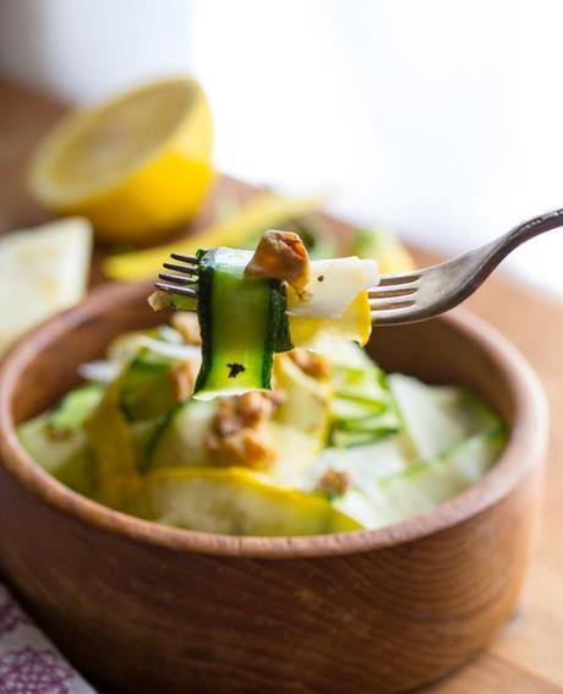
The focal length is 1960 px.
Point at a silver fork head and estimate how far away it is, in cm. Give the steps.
Location: (394, 298)
Edges: (373, 323), (416, 271)
Apparent span = sqrt((416 - 373)^2 + (323 - 271)^2) = 67 px
Real span: about 1.7 cm
Distance from the camera = focal length * real span / apparent span = 1960 * 1.7 / 67 = 49.7 cm
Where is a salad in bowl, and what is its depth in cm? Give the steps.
Location: (264, 408)
Edges: (26, 422), (499, 419)
Apparent span = sqrt((499 - 26)^2 + (422 - 419)^2) = 473 px
Real span: about 13.4 cm
Distance from the camera = focal length * real span / apparent span = 1960 * 13.4 / 473 = 55.5 cm
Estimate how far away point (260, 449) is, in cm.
54.2
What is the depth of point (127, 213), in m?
0.790
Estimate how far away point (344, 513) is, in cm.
52.8
